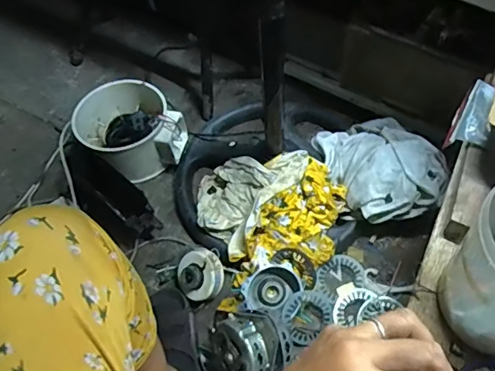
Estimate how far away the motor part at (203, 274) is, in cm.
88.8
